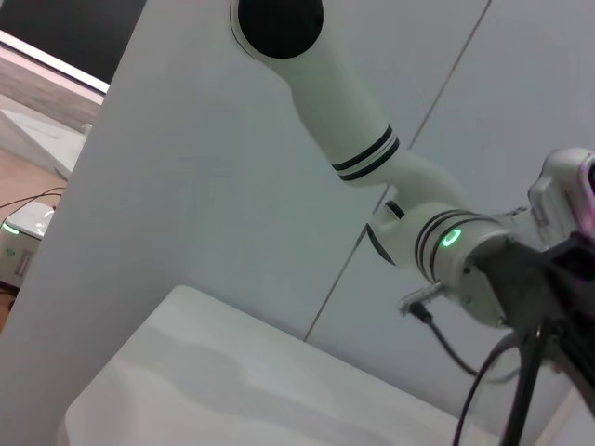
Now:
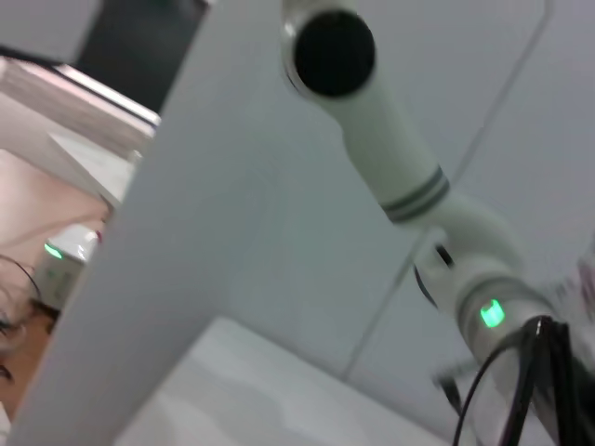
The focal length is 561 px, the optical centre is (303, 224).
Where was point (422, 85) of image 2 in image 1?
[375, 45]
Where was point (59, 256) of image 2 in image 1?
[17, 234]
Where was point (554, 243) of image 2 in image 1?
[506, 202]
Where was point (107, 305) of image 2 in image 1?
[63, 277]
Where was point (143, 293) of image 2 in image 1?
[100, 263]
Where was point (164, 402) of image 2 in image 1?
[119, 367]
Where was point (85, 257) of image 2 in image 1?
[43, 232]
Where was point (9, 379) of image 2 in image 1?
out of view
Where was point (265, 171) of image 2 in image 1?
[220, 136]
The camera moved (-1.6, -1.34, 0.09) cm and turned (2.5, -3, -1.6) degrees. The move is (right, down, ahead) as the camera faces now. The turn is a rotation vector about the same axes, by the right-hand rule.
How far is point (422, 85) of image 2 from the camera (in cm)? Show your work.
In image 1: (375, 45)
Lens distortion: small
Corrected for the turn = (375, 45) rotated by (-2.5, 3, 1.6) degrees = (409, 73)
Parallax in x = 409 − 422 = -13 px
Pixels from centre = 409 − 303 = 106 px
Depth = (focal length × move right − pixels from centre × move ahead) / parallax = (561 × (-1.6) − 106 × 0.09) / (-13) = (-897.6 − 9.54) / (-13) = -907.14 / (-13) = 69.8 cm
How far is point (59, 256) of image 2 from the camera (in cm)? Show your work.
In image 1: (17, 234)
Lens distortion: small
Corrected for the turn = (17, 234) rotated by (-2.5, 3, 1.6) degrees = (52, 251)
Parallax in x = 52 − 59 = -7 px, too small to triangulate
Estimated depth ≈ 167.7 cm
